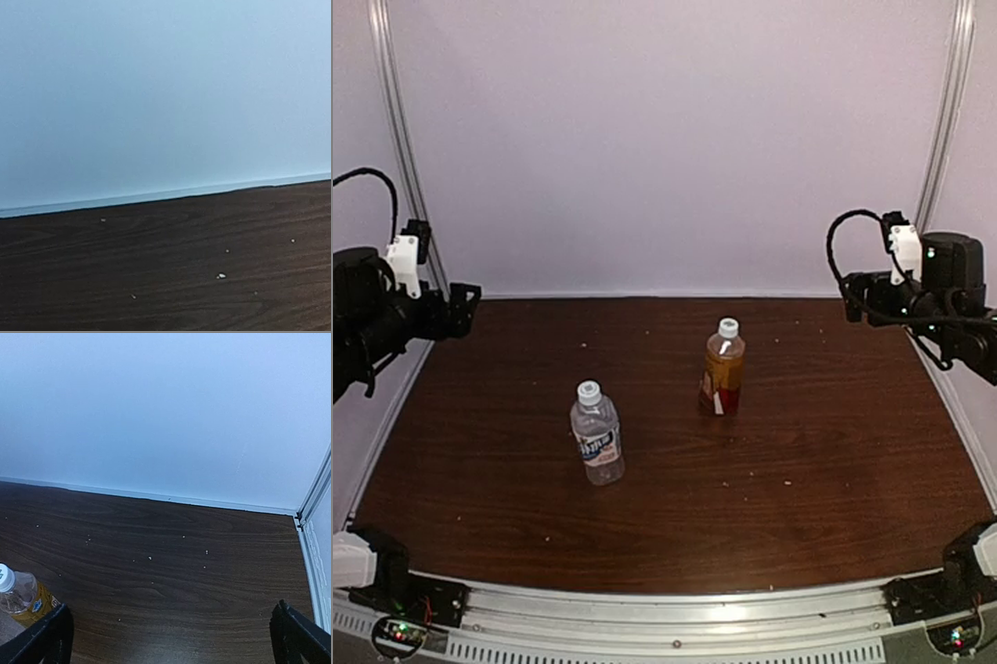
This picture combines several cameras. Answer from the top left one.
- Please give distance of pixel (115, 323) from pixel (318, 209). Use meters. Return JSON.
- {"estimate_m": 0.400}
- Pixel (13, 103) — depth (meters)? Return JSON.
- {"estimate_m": 0.488}
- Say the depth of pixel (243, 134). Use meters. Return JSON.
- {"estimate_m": 0.595}
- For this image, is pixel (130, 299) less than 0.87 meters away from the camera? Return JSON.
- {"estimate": true}
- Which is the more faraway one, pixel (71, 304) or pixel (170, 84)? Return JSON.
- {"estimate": "pixel (170, 84)"}
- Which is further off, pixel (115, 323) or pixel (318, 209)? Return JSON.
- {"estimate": "pixel (318, 209)"}
